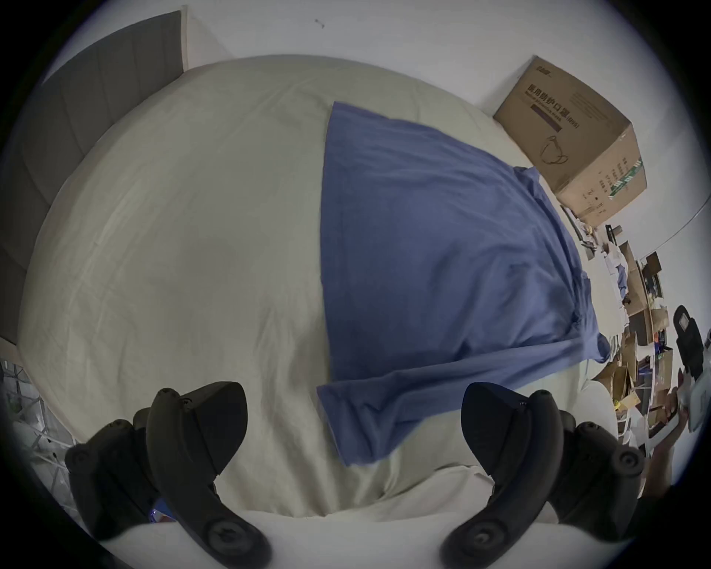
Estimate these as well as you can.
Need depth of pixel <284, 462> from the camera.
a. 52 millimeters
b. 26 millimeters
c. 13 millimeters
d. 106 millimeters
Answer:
d
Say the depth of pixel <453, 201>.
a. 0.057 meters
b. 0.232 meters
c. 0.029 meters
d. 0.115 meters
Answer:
b
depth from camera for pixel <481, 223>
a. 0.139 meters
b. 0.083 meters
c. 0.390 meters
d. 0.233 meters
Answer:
d
